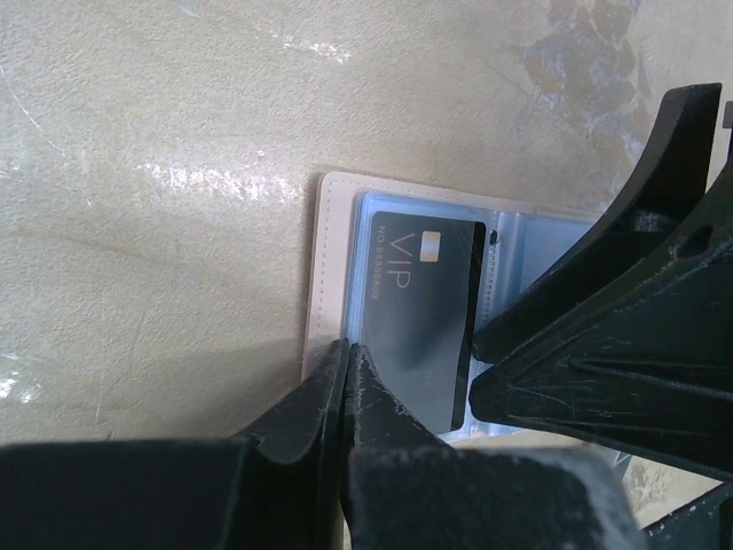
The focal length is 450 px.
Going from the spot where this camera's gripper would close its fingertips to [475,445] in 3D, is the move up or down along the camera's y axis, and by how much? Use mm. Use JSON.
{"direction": "down", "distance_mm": 49}

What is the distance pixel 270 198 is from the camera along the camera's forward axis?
13.9 centimetres

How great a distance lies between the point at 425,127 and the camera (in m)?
0.165

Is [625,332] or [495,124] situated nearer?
[625,332]

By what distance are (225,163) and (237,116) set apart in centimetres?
1.4

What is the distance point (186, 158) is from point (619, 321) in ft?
0.423

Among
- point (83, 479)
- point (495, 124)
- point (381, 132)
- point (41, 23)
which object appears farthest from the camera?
point (495, 124)

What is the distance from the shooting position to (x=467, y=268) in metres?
0.173

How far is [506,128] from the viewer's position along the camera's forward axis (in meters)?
0.186

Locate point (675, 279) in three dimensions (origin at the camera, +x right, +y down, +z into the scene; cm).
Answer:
(7.5, 0.0, 11.0)

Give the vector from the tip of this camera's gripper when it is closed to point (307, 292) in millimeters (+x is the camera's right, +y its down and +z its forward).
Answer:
(-14, -20, 1)

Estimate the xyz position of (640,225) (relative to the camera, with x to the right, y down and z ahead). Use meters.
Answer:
(0.092, -0.019, 0.153)

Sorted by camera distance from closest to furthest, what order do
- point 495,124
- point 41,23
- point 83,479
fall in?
point 83,479
point 41,23
point 495,124

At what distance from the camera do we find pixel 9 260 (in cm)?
10.8

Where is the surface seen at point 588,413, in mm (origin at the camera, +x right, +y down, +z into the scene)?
(64, 40, 133)

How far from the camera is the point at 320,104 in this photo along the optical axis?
14.4 cm

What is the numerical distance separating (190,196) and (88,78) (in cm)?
3.7

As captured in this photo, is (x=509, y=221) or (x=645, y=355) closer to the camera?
(x=645, y=355)

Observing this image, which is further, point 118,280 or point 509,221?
point 509,221

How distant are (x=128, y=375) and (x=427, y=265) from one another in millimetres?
101

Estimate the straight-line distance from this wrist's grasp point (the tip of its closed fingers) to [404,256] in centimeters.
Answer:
3.8

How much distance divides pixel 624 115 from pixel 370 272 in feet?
0.560

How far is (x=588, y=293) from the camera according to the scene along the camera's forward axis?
164mm

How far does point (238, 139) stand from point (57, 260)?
0.191 ft

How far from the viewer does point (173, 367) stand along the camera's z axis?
0.130 m

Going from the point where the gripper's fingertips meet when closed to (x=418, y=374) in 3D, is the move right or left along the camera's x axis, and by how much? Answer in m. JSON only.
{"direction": "right", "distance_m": 0.025}

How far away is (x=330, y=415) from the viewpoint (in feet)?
0.282
